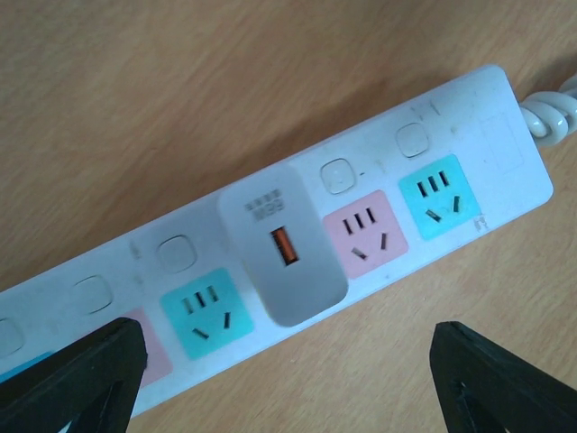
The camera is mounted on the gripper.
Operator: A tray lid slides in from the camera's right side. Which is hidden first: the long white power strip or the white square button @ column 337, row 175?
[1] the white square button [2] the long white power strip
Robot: [1] the white square button
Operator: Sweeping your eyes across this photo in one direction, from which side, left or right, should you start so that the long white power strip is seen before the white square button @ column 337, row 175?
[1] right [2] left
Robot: [2] left
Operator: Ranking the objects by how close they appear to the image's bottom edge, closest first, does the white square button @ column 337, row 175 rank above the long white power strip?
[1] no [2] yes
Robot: [1] no
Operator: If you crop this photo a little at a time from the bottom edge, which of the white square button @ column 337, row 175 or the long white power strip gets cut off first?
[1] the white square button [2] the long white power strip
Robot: [2] the long white power strip
